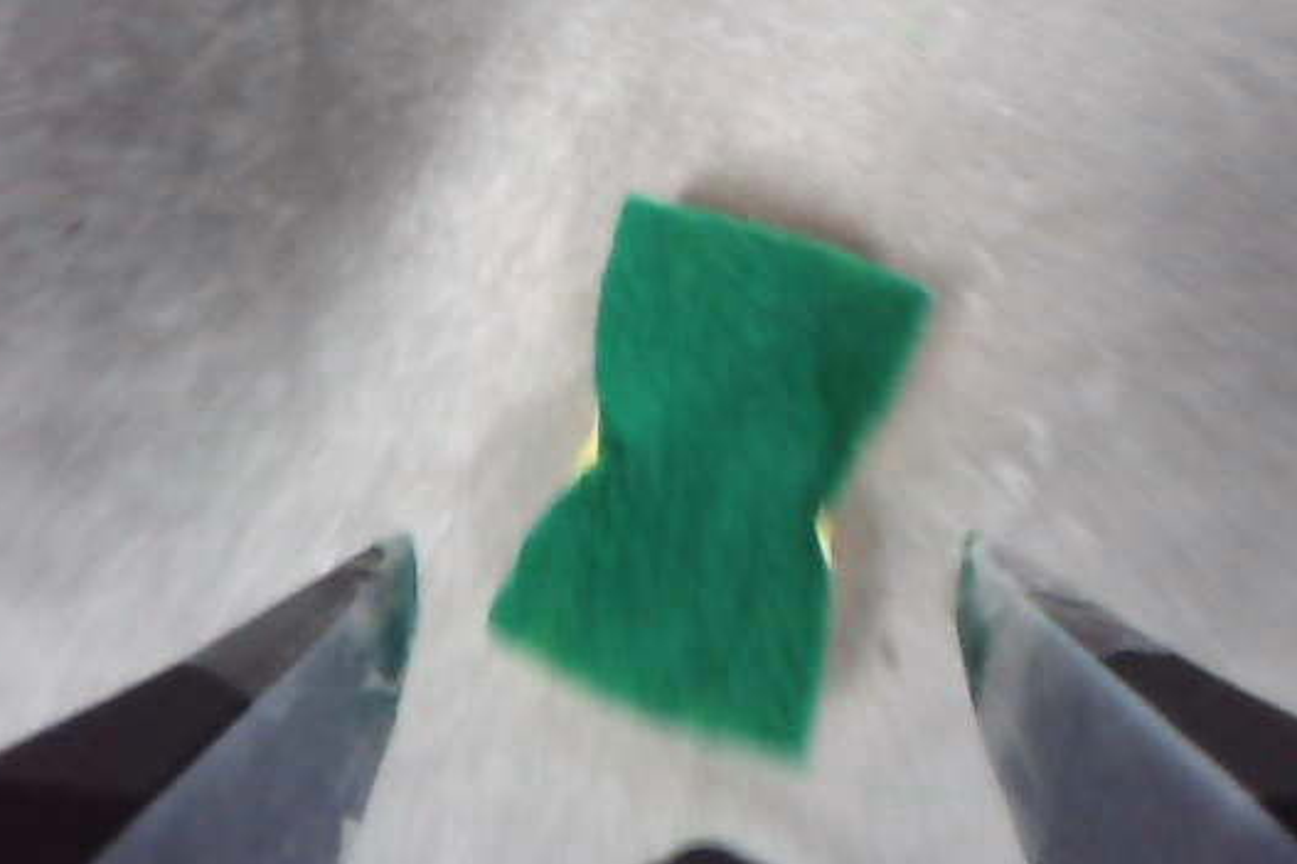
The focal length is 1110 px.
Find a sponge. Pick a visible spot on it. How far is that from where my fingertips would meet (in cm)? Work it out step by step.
Where the fingertips would meet: at (687, 562), depth ≈ 13.4 cm
Sponge: at (754, 345), depth ≈ 22.2 cm
Forward = object depth − fingertip depth = 22.2 − 13.4 = 8.8 cm
Right of the fingertips ≈ 1.3 cm
Down from the fingertips ≈ -2.6 cm
Total distance = √(forward² + right² + down²) = √(8.8² + 1.3² + (-2.6)²) = 9.3 cm
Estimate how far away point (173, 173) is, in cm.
26.2
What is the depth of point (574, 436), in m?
0.25
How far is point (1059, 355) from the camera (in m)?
0.25
